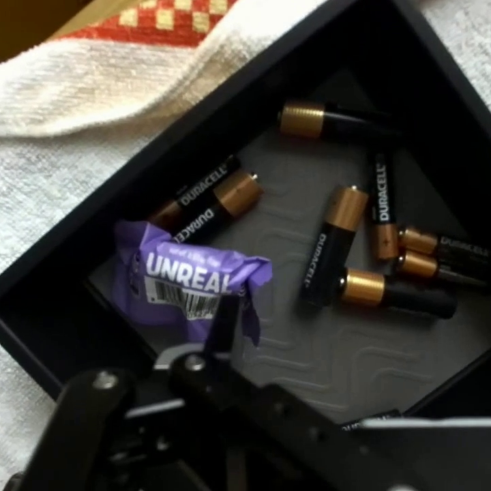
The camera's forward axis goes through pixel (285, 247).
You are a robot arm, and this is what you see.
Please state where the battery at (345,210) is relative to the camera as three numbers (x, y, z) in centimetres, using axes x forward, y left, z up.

(19.5, -2.4, 1.5)

